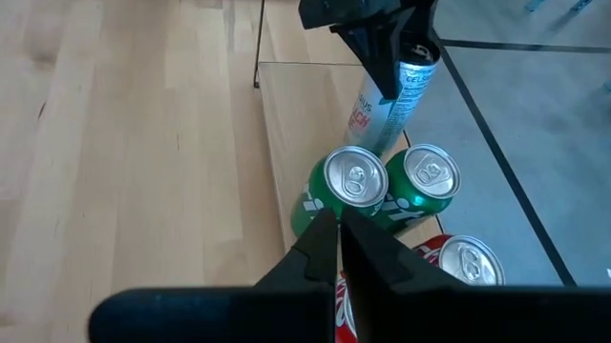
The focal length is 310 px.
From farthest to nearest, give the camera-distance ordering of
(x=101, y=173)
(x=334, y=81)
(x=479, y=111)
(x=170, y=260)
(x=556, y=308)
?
(x=479, y=111) → (x=334, y=81) → (x=101, y=173) → (x=170, y=260) → (x=556, y=308)

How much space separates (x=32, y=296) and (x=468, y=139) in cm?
183.2

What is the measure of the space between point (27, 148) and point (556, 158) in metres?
2.266

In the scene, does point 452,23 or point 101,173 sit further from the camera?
point 452,23

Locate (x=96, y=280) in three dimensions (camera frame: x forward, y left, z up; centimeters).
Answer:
(32.1, 21.7, -11.4)

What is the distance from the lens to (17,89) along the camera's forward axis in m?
0.402

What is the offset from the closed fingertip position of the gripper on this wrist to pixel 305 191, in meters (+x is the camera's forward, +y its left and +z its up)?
(0.166, 0.009, 0.000)

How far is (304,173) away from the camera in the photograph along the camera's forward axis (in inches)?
15.06

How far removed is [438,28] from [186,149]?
89.88 inches

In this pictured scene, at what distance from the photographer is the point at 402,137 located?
44.7 centimetres

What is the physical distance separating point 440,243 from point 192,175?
300 mm

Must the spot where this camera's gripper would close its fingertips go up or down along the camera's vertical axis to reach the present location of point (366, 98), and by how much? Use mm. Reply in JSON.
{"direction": "up", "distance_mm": 86}

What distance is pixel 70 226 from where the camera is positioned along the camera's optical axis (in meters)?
0.339

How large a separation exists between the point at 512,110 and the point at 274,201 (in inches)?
80.11

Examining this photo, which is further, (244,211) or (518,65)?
(518,65)

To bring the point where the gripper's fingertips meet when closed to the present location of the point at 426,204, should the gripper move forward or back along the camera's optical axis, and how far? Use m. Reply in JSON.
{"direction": "forward", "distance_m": 0.151}

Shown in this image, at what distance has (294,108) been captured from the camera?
16.91 inches

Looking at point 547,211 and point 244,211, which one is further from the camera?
point 547,211

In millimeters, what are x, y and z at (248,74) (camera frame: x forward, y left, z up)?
(500, 90, 156)

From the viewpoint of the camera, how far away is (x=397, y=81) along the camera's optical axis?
0.257 m

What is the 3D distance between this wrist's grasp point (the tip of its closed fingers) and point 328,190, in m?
0.133

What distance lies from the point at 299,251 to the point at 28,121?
1.547ft

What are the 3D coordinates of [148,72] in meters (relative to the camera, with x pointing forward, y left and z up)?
(0.460, 0.233, 0.147)

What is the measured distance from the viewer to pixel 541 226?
1.504 m

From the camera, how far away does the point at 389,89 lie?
0.261 meters

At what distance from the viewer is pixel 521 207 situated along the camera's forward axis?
1537mm

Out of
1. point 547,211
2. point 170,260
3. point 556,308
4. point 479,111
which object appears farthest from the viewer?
point 479,111
